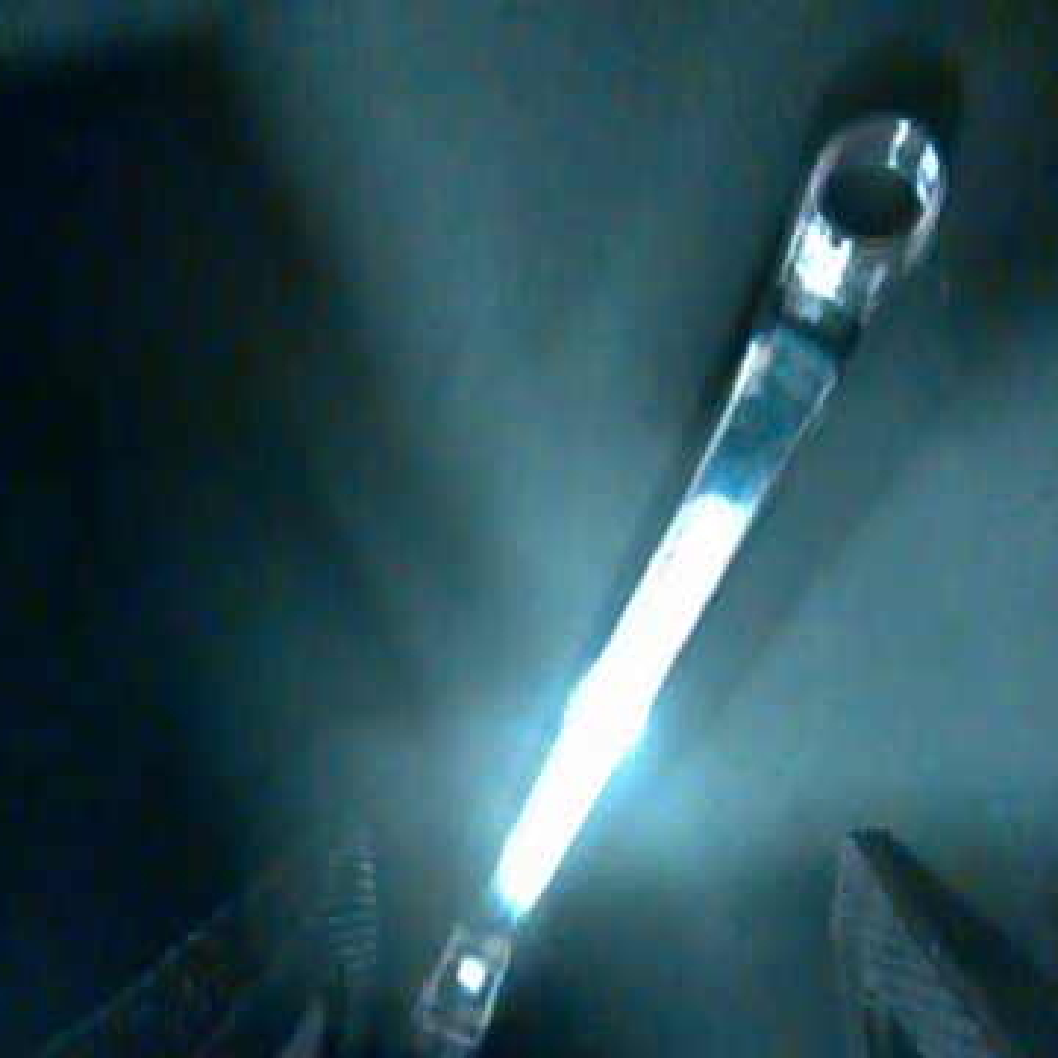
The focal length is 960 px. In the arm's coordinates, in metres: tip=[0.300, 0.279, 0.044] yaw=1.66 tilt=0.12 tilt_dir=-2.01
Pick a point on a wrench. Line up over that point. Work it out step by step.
Wrench: pixel (697, 530)
Going straight down, the gripper lands at: (634, 671)
Offset right in the picture ~ 0.008 m
Offset up in the picture ~ 0.021 m
Picture right, in the arm's axes = (cos(yaw), sin(yaw)) = (cos(1.66), sin(1.66)) = (-0.089, 0.996)
Picture up, in the arm's axes = (-sin(yaw), cos(yaw)) = (-0.996, -0.089)
Move = offset right * picture right + offset up * picture up = 0.008 * (-0.089, 0.996) + 0.021 * (-0.996, -0.089) = (-0.022, 0.006) m
Target = tip + move = (0.300, 0.279) + (-0.022, 0.006) = (0.278, 0.285) m
Distance to move = sqrt((-0.022)**2 + 0.006**2) = 0.023 m
Already lined up (within 0.02 m)? 0.023 >= 0.02, so no
